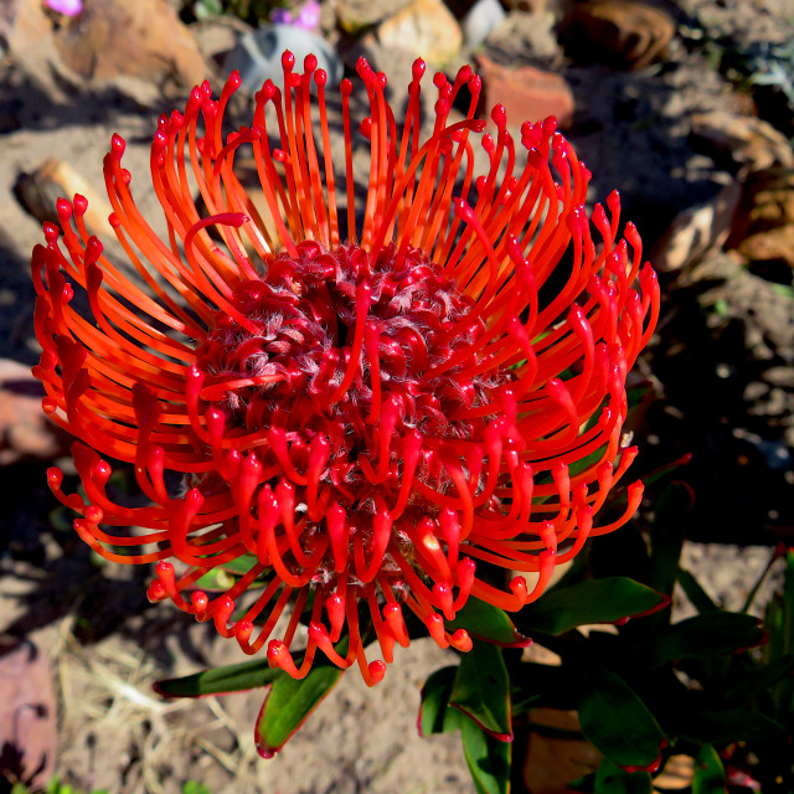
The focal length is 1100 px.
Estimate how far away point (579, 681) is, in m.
0.207
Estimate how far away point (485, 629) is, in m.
0.183
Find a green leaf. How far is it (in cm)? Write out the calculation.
Position in the image: (589, 604)
Edges: (520, 618), (663, 593)
Apparent size = sqrt((663 - 520)^2 + (618 - 593)^2) = 145 px
Actual size ≈ 2.5 cm
Distance = focal length * actual size / apparent size = 1100 * 2.5 / 145 = 19.0 cm
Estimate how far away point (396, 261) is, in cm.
20.2
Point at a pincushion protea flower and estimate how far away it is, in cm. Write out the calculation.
Position in the image: (345, 366)
Edges: (47, 406), (653, 321)
Apparent size = sqrt((653 - 47)^2 + (406 - 321)^2) = 612 px
Actual size ≈ 10.3 cm
Distance = focal length * actual size / apparent size = 1100 * 10.3 / 612 = 18.5 cm
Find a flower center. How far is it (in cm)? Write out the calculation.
Position in the image: (350, 388)
Edges: (333, 249), (367, 577)
Apparent size = sqrt((367 - 333)^2 + (577 - 249)^2) = 330 px
Actual size ≈ 5.5 cm
Distance = focal length * actual size / apparent size = 1100 * 5.5 / 330 = 18.3 cm
